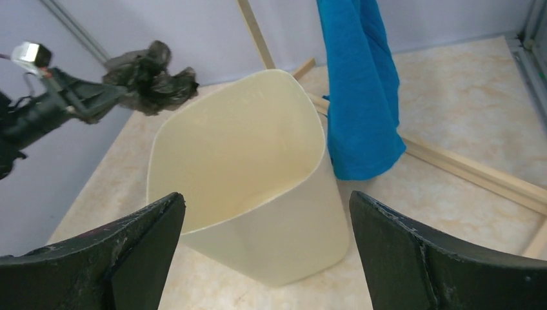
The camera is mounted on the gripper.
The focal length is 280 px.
**Tell me the gap between the fingertips and the bin located at 289,238.
A: 74.7 cm B: 18.2 cm C: 9.0 cm D: 36.9 cm**
B

